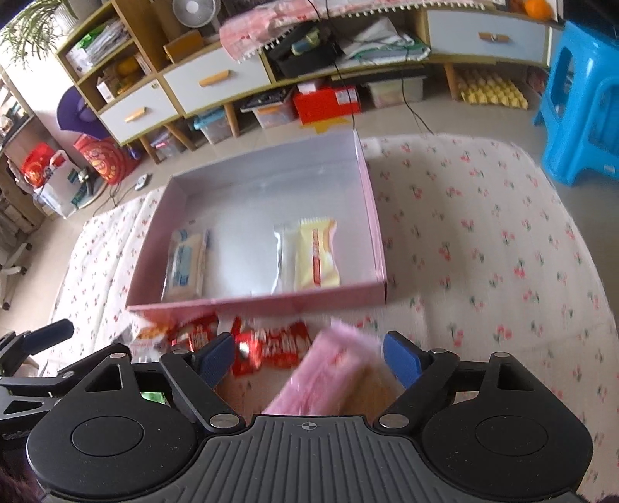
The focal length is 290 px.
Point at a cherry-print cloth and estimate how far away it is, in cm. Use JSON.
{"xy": [491, 267], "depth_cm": 22.5}
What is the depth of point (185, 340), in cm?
22.7
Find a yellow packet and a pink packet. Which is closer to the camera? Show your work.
Yellow packet: pixel (314, 264), depth ≈ 25.8 cm
Pink packet: pixel (321, 385), depth ≈ 17.3 cm
Compare the depths: 17.3 < 25.8
Answer: pink packet
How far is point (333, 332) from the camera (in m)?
0.200
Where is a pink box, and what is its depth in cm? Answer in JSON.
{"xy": [237, 198], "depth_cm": 35.5}
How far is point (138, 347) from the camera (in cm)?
23.5
